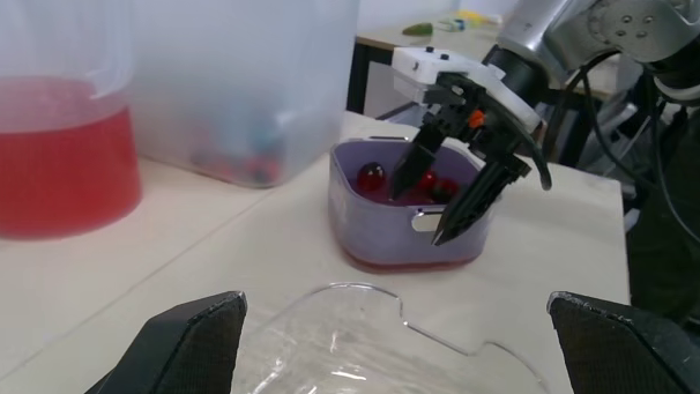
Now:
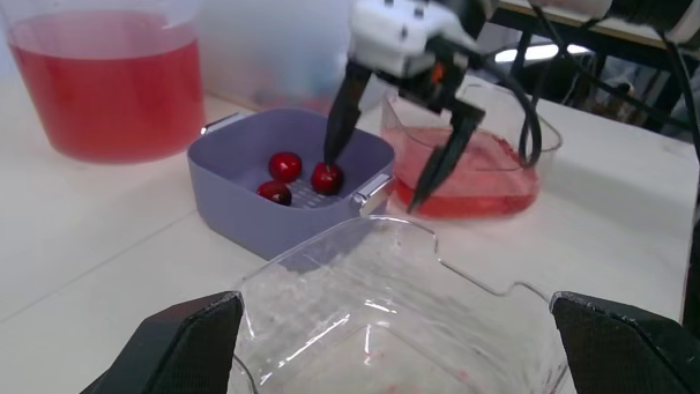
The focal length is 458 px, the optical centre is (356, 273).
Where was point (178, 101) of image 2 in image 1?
[112, 170]
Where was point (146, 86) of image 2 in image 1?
[75, 157]
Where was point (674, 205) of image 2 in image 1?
[606, 238]
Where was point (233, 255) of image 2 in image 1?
hidden
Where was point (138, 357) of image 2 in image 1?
on the gripper
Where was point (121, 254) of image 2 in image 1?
[57, 343]
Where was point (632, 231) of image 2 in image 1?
[574, 268]
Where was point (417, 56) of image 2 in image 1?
moved
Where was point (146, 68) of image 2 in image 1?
[75, 139]
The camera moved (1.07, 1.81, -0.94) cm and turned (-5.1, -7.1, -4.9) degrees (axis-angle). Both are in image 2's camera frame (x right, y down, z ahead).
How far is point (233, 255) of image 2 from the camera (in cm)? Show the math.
Match in image 1: hidden, so can't triangulate
Depth by eye ≈ 36.1 cm
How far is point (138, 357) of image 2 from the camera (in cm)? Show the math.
Match in image 1: it moves with the camera, so can't triangulate
Depth by eye ≈ 6.6 cm
